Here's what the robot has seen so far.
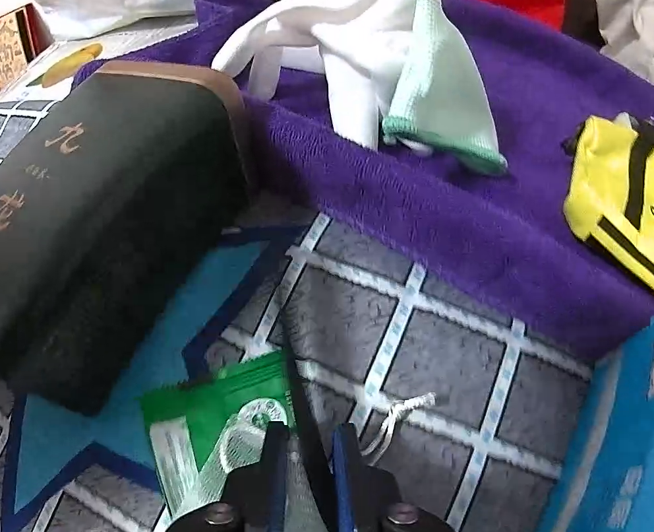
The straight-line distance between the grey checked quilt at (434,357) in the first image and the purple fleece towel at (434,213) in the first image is 0.049 m.
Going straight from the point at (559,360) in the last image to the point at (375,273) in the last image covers 0.078 m.
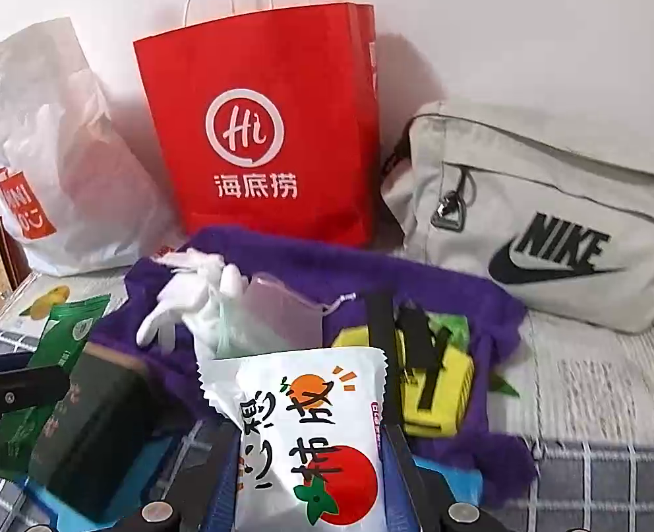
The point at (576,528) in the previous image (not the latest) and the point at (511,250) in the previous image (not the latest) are 0.085 m apart.
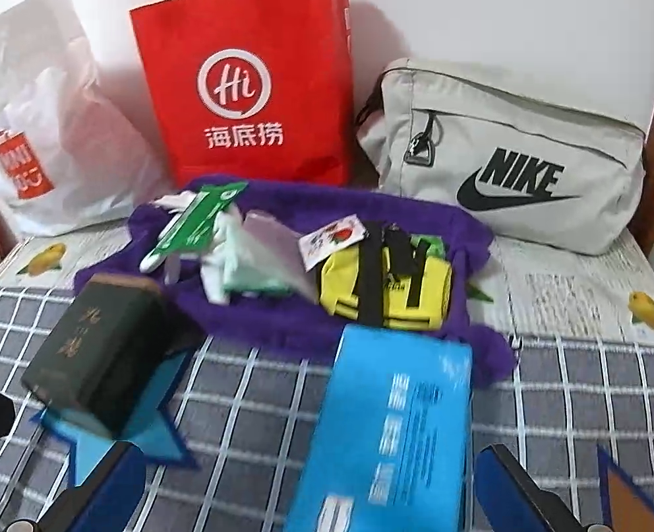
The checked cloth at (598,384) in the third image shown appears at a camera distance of 0.270 m.
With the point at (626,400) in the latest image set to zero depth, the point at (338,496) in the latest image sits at -0.079 m.
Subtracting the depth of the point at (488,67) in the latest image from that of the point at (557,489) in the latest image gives -0.191 m.
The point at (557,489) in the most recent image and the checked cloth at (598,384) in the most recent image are 0.102 m apart.
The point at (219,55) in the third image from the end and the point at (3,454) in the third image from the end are 0.201 m apart.
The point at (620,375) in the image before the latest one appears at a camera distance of 0.300 m.
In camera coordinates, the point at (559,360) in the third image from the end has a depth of 0.131 m.
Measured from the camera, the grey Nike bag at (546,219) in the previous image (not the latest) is 0.334 m away.
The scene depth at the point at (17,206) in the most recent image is 0.452 m.
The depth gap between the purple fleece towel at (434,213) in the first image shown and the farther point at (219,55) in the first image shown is 0.040 m.
